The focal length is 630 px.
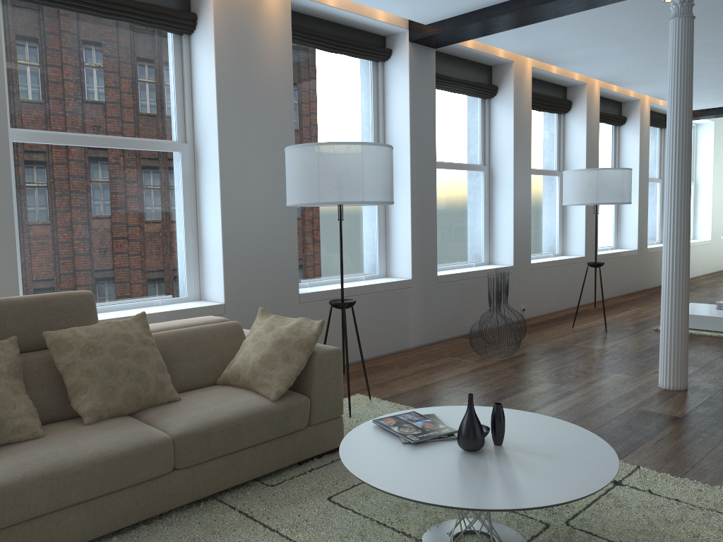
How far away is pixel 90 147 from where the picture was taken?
162 inches

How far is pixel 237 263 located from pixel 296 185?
1.03 m

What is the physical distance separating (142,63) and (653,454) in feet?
13.3

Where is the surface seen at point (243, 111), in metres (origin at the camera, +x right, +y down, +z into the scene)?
(-0.86, -1.16, 4.57)

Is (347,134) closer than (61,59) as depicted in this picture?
No

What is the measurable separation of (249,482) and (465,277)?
13.4 feet

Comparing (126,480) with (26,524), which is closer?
(26,524)

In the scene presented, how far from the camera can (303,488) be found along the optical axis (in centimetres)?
292

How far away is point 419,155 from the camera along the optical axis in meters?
6.00

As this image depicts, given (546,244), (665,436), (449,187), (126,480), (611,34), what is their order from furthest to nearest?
(546,244), (449,187), (611,34), (665,436), (126,480)

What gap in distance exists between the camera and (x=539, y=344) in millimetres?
6151

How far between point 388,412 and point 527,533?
5.37 feet

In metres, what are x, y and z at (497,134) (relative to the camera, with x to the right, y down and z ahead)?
(1.59, -1.60, 7.32)

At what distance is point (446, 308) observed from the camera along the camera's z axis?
6.42m

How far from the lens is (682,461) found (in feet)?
10.5

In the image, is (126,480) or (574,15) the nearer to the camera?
(126,480)

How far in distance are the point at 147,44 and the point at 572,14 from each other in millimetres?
3553

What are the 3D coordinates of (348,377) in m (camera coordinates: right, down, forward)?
(-0.08, 0.68, 3.99)

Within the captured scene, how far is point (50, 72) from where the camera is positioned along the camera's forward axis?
397cm

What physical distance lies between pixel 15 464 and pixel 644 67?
25.1 feet

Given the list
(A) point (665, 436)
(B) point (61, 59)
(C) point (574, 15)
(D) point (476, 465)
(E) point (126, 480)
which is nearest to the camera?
(D) point (476, 465)

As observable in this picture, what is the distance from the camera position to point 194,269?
4710 mm

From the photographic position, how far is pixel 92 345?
2898mm
